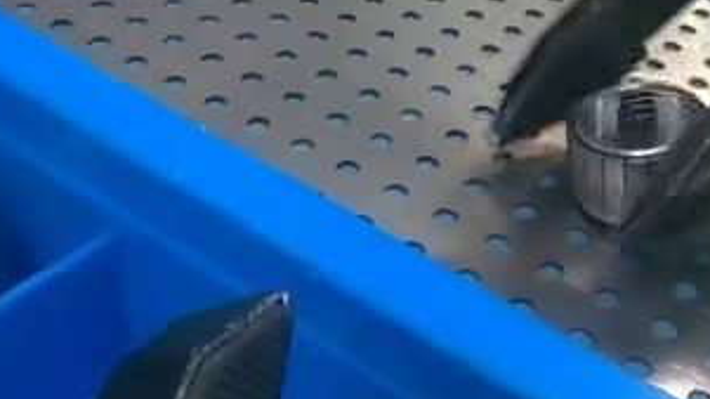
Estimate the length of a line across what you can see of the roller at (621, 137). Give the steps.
Actual span ≈ 3.6 cm
Endpoints: (580, 205), (653, 86)
Span in the image = √((653 - 580)² + (205 - 86)²) = 140 px
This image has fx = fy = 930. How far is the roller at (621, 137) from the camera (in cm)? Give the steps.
Depth = focal length · actual span / span in the image = 930 · 3.6 / 140 = 23.9 cm
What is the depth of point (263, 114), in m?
0.26
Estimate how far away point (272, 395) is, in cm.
9.6
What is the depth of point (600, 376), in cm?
13.1
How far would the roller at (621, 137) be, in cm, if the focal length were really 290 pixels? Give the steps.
Depth = focal length · actual span / span in the image = 290 · 3.6 / 140 = 7.5 cm
